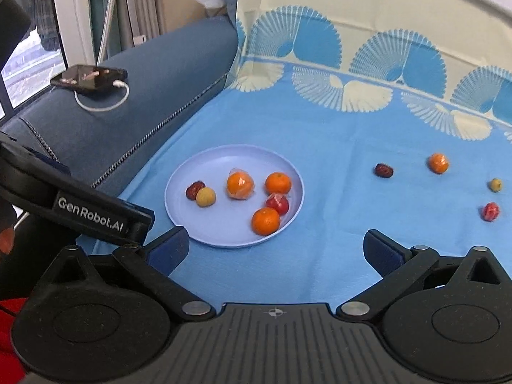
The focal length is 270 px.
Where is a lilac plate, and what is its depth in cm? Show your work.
Location: (221, 225)
Endpoints: (164, 200), (304, 191)
Apparent size = sqrt((304 - 164)^2 + (200 - 191)^2) = 140 px
Physical size: about 19.9 cm
Distance from the camera = focal length * physical size / apparent size = 270 * 19.9 / 140 = 38.4 cm
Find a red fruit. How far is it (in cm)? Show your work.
Location: (277, 202)
Endpoints: (268, 196), (288, 209)
Apparent size = sqrt((288 - 268)^2 + (209 - 196)^2) = 24 px
Physical size: about 3.2 cm
Distance from the camera = focal length * physical size / apparent size = 270 * 3.2 / 24 = 36.0 cm
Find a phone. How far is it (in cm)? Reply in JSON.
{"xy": [81, 78], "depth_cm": 34.8}
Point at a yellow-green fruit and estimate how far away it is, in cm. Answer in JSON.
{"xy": [205, 197], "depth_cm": 36.9}
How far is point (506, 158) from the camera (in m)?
0.469
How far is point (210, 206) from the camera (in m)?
0.378
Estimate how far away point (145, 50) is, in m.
0.489
